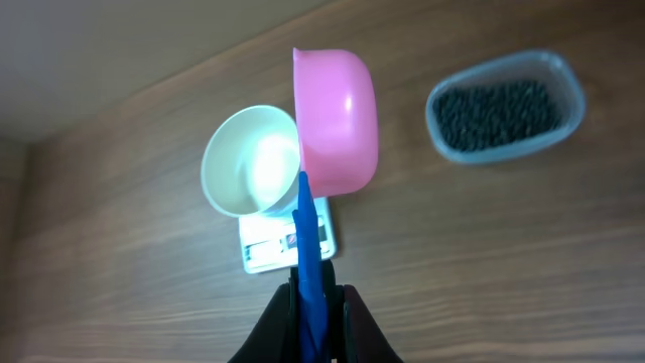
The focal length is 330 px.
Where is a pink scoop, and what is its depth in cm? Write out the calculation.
Location: (333, 81)
Edge pixels: (331, 49), (341, 194)
Size in the image = sqrt((341 - 331)**2 + (194 - 49)**2) = 145 px
Physical size ~ 6.2 cm
Depth = focal length * physical size / size in the image = 330 * 6.2 / 145 = 14.1 cm
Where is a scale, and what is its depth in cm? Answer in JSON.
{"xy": [267, 232], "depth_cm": 51.7}
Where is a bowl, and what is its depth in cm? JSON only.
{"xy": [540, 66], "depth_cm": 38.8}
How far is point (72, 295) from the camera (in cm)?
68.1
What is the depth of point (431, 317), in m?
0.416
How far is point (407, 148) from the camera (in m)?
0.490
